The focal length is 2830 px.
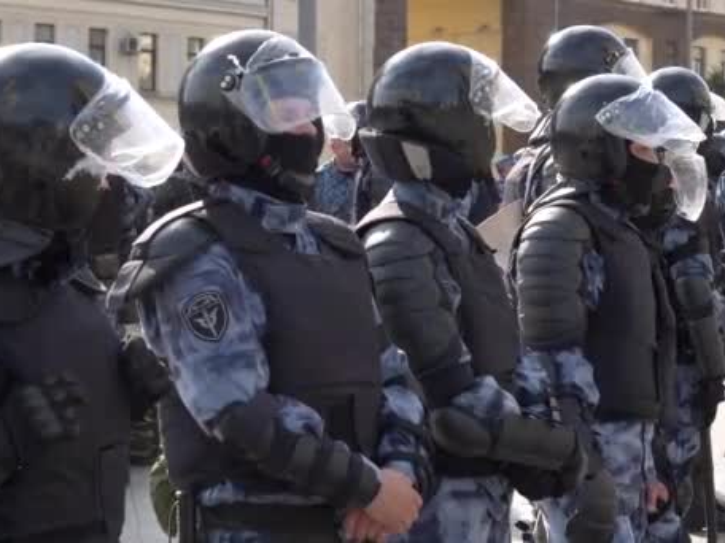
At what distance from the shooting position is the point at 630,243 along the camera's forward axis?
27.8 feet

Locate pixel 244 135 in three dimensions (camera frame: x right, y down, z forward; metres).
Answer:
(-0.26, -0.30, 6.26)

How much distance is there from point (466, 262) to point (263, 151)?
1008mm

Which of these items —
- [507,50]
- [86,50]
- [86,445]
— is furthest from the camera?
[507,50]

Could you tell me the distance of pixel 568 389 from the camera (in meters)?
7.82

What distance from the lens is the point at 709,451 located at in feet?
35.5

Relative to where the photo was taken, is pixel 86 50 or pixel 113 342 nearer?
pixel 113 342

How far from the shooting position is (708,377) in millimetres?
10323

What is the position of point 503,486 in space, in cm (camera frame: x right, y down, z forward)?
(36, 55, 727)

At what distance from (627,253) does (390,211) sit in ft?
4.57

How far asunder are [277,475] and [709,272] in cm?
539

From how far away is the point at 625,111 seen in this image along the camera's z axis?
866cm

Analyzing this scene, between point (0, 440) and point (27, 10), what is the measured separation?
175 ft

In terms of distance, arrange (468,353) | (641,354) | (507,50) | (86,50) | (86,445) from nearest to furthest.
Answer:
1. (86,445)
2. (468,353)
3. (641,354)
4. (86,50)
5. (507,50)

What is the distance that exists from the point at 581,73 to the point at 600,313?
3315 mm

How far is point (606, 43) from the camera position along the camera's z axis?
11.6m

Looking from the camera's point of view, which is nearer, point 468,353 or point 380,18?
point 468,353

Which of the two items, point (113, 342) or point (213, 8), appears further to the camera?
point (213, 8)

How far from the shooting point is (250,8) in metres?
64.8

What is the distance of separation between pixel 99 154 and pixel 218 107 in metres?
0.51

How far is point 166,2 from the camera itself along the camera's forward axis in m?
62.2

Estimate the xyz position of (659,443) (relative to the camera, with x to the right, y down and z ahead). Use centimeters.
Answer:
(95, 55, 903)

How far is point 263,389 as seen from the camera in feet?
19.1
